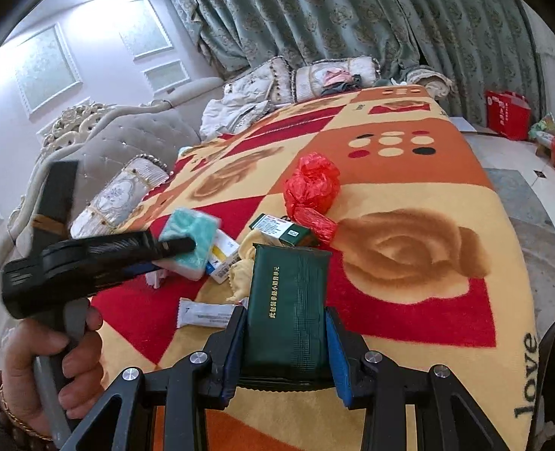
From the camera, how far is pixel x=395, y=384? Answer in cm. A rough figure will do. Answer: 6
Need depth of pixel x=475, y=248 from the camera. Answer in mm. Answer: 140
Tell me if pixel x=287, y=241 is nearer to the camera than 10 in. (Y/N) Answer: Y
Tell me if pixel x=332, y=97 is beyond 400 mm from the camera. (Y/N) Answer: Y
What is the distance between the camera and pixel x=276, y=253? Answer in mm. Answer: 141
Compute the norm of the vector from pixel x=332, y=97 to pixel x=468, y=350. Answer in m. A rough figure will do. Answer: 0.98
